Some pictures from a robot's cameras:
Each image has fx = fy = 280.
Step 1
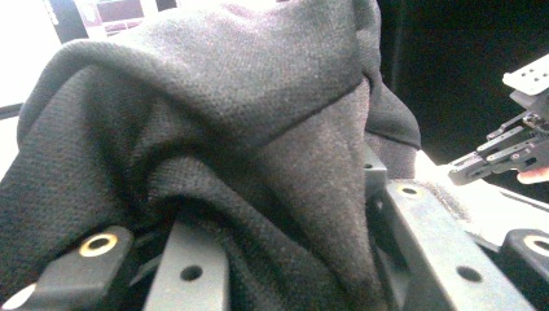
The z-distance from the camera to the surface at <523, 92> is 28.4 cm.
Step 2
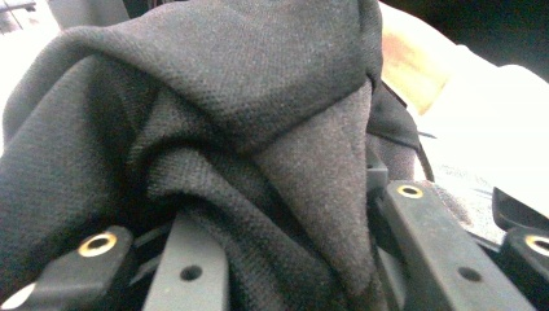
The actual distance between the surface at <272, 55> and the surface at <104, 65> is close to 3.9 cm.
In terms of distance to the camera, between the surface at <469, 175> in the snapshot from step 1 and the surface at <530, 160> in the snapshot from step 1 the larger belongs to the surface at <469, 175> in the snapshot from step 1.
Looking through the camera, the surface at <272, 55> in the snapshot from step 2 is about 6.7 cm away.
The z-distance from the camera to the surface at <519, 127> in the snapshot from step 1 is 30.8 cm.
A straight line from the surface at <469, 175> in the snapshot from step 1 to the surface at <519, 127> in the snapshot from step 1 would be 7.4 cm long.
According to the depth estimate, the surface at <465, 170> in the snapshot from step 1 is 35.1 cm from the camera.
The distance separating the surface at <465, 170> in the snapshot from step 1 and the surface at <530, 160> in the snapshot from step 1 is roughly 6.3 cm.
